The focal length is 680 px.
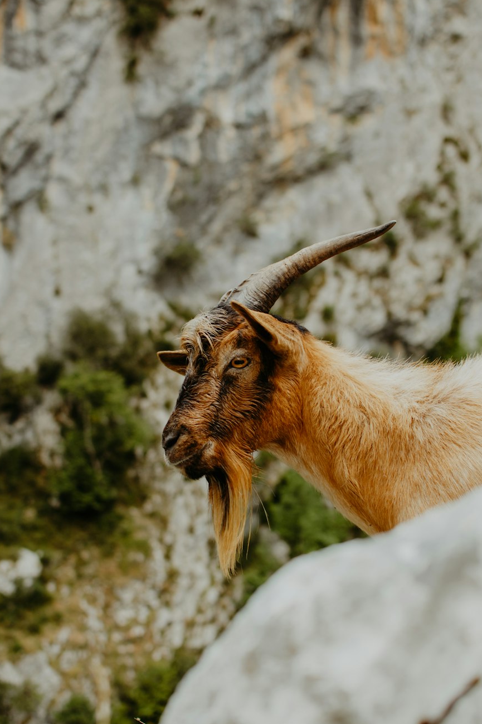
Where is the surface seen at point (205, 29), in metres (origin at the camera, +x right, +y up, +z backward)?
(-1.55, 14.57, -30.19)

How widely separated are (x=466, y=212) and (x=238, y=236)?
412 inches

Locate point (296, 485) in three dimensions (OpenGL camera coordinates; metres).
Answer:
(2.03, -4.51, -24.77)

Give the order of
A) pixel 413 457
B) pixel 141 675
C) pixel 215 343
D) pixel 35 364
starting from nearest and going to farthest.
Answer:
pixel 413 457, pixel 215 343, pixel 141 675, pixel 35 364

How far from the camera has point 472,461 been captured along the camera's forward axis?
13.3ft

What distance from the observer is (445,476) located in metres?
4.12

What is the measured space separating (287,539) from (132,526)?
5.87 meters

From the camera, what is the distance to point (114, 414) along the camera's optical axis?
26512 millimetres

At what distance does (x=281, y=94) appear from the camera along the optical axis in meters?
30.0

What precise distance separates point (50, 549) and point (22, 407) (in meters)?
6.50

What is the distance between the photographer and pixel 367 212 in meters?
30.2

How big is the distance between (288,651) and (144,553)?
2403cm

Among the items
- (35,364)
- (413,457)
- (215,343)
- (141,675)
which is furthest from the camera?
(35,364)

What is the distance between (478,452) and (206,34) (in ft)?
99.1

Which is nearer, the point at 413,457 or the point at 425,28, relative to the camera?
the point at 413,457

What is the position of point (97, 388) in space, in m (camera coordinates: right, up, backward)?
(-5.61, -1.04, -26.38)

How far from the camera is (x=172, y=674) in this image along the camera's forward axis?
2136 cm

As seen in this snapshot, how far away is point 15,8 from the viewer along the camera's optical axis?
2893cm

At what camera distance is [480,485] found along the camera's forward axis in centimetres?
397

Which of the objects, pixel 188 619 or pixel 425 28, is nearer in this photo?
pixel 188 619

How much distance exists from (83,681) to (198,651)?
3999mm

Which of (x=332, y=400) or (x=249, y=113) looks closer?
(x=332, y=400)

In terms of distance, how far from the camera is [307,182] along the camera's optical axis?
30.5 metres
